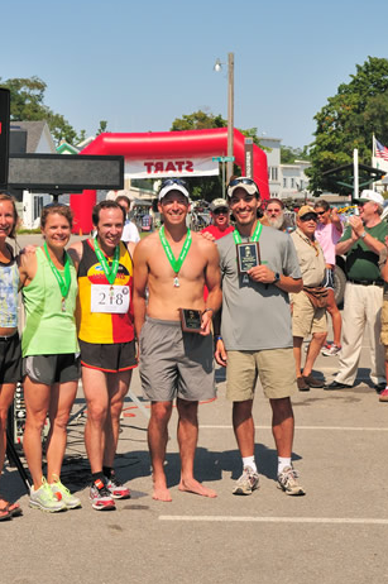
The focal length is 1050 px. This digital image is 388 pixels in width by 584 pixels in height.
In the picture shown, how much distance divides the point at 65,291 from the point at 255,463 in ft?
7.61

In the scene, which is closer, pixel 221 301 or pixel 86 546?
pixel 86 546

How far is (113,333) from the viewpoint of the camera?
267 inches

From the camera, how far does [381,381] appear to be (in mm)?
11024

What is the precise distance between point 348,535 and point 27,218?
64944 millimetres

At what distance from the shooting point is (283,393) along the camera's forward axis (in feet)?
23.3

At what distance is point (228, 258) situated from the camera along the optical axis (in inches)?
281

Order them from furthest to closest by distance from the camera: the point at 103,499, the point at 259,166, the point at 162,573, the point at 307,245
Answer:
the point at 259,166, the point at 307,245, the point at 103,499, the point at 162,573

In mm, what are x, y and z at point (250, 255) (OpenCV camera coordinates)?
(379, -240, 7049)

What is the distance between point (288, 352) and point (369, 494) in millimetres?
1087

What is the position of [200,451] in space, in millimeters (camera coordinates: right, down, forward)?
(51, 1279, 8395)

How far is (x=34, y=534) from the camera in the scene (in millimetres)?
6110

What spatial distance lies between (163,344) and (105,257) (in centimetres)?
69

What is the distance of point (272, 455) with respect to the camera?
27.3 ft

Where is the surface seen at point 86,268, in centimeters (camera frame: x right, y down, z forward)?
(-70, -15, 680)

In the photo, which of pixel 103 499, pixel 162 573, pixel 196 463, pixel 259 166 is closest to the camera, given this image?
pixel 162 573

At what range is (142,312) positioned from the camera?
7057 mm

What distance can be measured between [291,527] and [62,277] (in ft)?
6.83

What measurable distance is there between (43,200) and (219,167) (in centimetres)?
4087

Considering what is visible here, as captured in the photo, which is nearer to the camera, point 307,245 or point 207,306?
point 207,306

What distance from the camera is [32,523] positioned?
20.7 ft

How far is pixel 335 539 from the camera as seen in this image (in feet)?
19.8

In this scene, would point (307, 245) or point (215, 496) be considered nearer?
point (215, 496)
